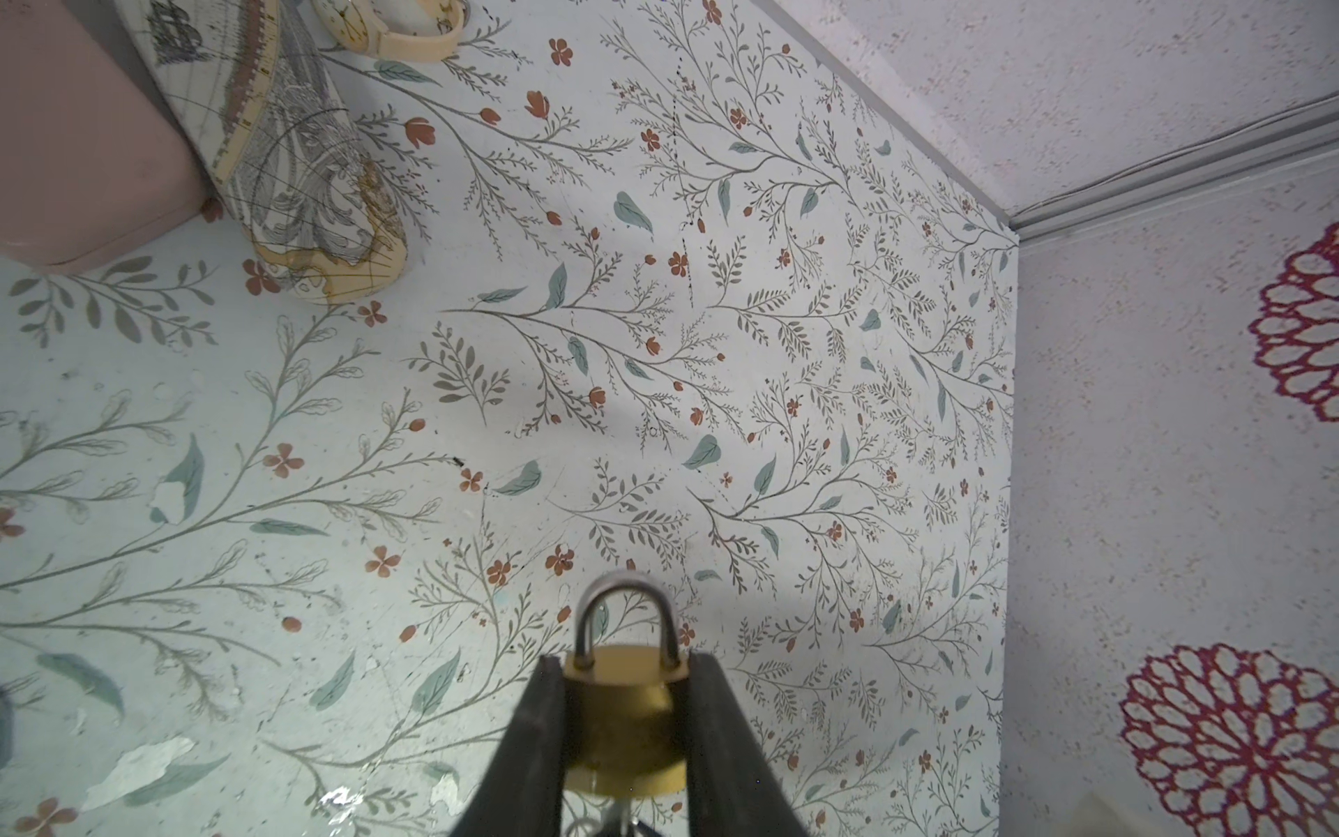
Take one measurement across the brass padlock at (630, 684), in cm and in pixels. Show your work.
Actual size ~ 2.0 cm
Edge pixels: (567, 684), (678, 684)
Apparent size = 678 - 567 = 111 px
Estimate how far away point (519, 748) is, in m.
0.069
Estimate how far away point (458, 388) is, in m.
0.254
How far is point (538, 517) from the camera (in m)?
0.270
